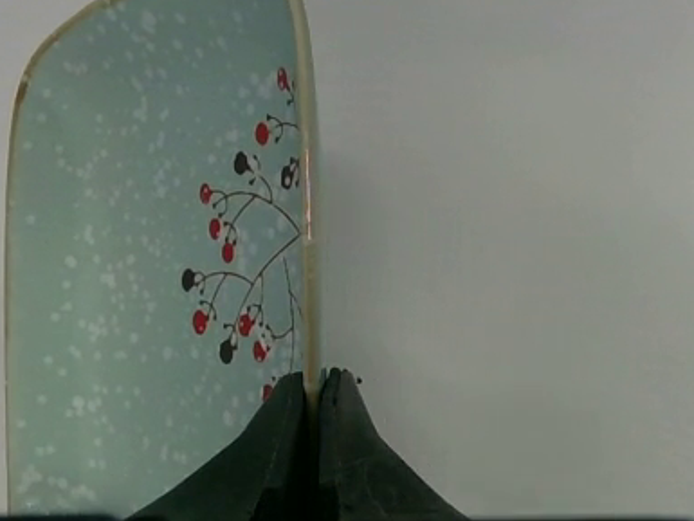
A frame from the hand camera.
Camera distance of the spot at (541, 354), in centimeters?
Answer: Around 21 centimeters
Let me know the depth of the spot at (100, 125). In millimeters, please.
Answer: Around 203 millimeters
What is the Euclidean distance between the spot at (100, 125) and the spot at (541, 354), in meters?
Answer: Around 0.14 meters
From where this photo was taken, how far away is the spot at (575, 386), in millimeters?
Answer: Around 206 millimeters
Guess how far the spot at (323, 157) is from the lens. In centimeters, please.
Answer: Around 24 centimeters
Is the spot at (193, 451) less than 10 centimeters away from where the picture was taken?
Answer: No
